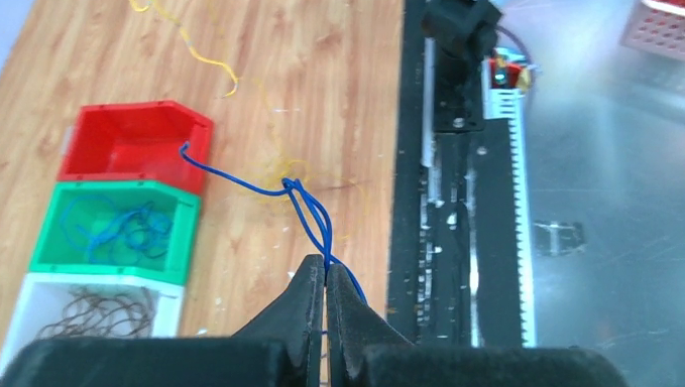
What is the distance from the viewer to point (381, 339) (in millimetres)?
80

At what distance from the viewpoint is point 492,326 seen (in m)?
0.497

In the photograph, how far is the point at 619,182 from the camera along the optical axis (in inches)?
21.77

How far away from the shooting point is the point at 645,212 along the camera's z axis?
534 millimetres

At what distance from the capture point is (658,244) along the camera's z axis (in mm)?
517

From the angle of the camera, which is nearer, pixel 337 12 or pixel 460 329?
pixel 460 329

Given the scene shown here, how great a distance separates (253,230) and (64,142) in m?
0.363

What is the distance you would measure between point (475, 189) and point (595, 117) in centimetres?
19.4

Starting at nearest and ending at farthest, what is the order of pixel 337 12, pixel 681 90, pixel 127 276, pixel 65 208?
pixel 127 276 < pixel 65 208 < pixel 681 90 < pixel 337 12

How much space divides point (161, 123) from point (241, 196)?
0.158 m

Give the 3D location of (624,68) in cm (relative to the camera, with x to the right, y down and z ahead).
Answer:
(39.2, -17.4, 62.2)

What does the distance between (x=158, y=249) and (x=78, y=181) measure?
133 millimetres

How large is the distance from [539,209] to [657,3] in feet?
0.958

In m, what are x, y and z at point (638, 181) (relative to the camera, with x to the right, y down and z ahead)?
(0.367, -0.014, 0.551)

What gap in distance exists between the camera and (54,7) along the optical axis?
81.3 cm

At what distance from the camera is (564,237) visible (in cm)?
53.1

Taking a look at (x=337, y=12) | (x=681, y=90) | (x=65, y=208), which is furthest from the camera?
(x=337, y=12)

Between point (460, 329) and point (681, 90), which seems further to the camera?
point (681, 90)

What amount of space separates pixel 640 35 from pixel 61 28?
0.940 meters

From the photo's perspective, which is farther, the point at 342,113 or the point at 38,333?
the point at 342,113

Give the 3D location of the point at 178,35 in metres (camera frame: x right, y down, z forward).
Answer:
(-0.282, -0.270, 0.746)

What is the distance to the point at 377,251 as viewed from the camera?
1.808ft

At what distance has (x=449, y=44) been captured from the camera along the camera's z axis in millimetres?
541
